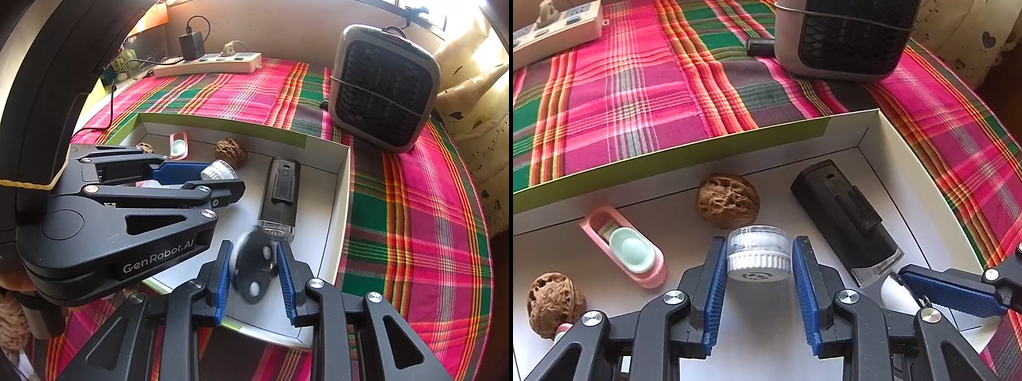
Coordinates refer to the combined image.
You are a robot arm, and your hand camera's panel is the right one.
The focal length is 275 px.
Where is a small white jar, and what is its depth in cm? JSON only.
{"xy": [758, 254], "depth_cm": 10.3}
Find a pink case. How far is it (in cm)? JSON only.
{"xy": [623, 247], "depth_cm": 10.0}
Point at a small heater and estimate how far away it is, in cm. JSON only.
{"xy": [849, 1], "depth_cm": 15.8}
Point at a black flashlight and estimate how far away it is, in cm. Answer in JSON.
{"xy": [844, 220], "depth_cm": 12.3}
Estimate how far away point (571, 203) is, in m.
0.113
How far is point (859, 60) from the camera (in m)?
0.197
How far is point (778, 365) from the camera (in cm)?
10.0
